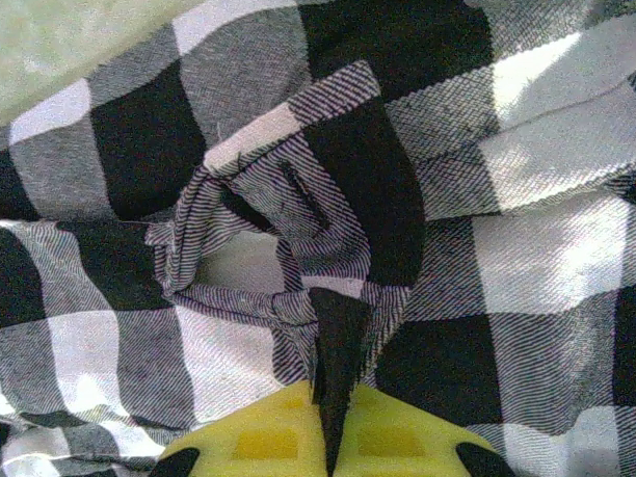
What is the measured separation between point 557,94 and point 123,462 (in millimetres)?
223

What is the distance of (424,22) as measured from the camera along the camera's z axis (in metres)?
0.090

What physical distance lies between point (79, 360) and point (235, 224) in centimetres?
9.2

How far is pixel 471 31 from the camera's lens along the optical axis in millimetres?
85

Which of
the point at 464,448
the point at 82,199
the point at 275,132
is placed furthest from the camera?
the point at 82,199

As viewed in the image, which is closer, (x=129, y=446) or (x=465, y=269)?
(x=465, y=269)

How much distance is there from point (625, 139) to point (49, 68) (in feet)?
0.610

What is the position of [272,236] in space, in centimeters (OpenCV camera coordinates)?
(-1.4, -0.1, 12.6)

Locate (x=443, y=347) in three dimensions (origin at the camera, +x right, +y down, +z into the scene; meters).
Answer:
(0.038, 0.034, 0.123)

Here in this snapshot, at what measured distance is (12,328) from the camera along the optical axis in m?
0.164

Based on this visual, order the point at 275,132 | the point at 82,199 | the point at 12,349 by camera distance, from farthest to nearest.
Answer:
1. the point at 12,349
2. the point at 82,199
3. the point at 275,132

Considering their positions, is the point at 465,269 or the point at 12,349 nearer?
the point at 465,269

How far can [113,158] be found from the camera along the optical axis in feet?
0.418

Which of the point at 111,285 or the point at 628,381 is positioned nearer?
the point at 628,381

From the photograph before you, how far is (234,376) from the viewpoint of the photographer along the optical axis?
0.130m

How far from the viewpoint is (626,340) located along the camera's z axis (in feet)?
0.360

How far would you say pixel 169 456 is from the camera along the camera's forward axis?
6.1 centimetres

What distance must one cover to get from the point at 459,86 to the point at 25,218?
15.7cm

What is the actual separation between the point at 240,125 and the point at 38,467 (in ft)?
0.686

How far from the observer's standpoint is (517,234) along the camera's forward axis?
105mm

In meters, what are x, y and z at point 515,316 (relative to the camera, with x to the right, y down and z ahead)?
(0.056, 0.022, 0.113)

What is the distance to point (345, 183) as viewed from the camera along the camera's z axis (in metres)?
0.097

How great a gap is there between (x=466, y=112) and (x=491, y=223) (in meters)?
0.033
